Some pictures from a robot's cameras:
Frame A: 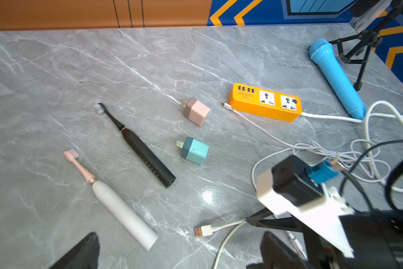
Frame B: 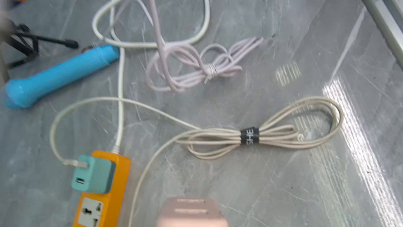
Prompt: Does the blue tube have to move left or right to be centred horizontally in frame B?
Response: Right

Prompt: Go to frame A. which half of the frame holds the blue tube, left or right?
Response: Right

